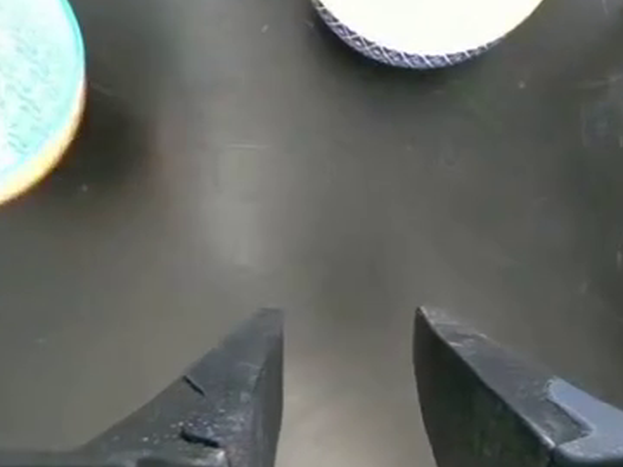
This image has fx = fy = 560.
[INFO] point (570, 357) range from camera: 29.3 centimeters
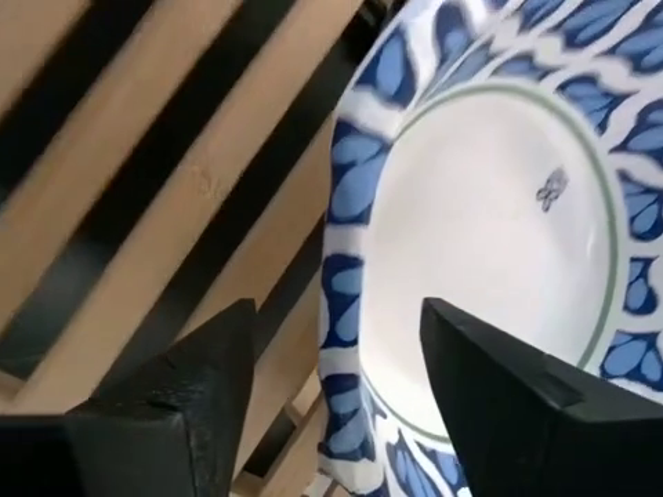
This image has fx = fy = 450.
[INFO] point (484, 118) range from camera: 15.2 centimeters
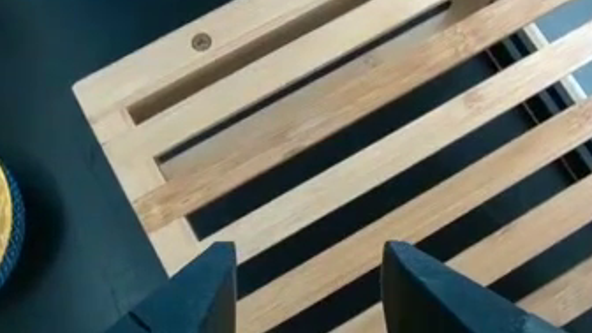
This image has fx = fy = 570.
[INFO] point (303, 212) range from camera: 22.3 centimeters
